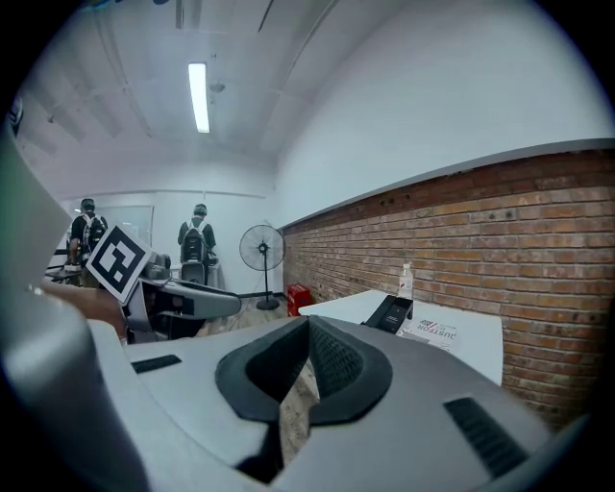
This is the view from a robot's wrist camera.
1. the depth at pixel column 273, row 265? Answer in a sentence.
From the viewpoint of this photo, pixel column 273, row 265 is 2.619 meters away.
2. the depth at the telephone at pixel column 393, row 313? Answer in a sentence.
From the viewpoint of this photo, the telephone at pixel column 393, row 313 is 0.486 meters away.
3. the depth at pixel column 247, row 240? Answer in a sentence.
From the viewpoint of this photo, pixel column 247, row 240 is 2.419 meters away.
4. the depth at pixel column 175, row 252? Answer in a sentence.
From the viewpoint of this photo, pixel column 175, row 252 is 2.210 meters away.
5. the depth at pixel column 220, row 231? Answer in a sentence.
From the viewpoint of this photo, pixel column 220, row 231 is 2.608 meters away.
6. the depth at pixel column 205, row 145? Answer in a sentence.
From the viewpoint of this photo, pixel column 205, row 145 is 2.354 meters away.
